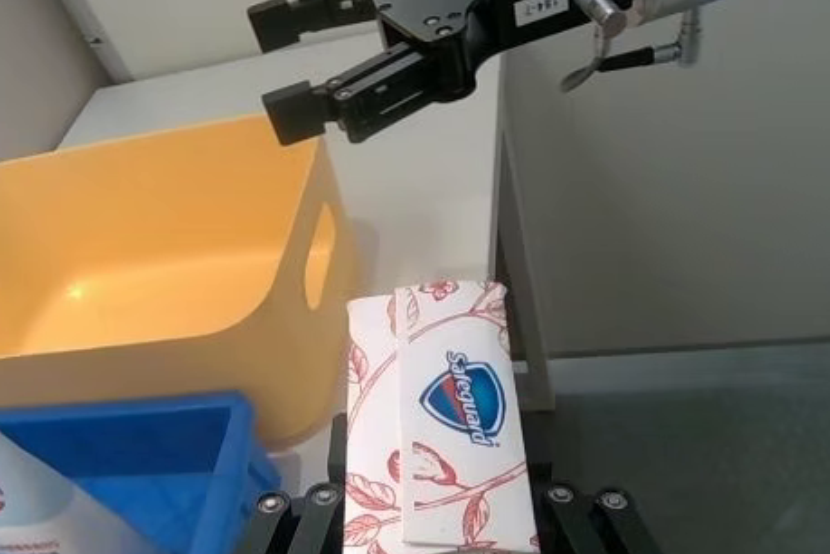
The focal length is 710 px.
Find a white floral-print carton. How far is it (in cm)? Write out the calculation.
Location: (440, 515)
Edges: (347, 439), (520, 433)
Apparent size = √((520 − 347)² + (439 − 433)²) = 173 px
Real size ≈ 3.6 cm
Distance from the camera = focal length × real size ÷ apparent size = 710 × 3.6 ÷ 173 = 14.8 cm
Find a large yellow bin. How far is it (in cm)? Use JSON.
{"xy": [170, 261], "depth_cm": 52.6}
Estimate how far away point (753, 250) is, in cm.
102.2
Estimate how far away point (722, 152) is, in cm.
90.8
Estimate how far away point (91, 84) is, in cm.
86.5
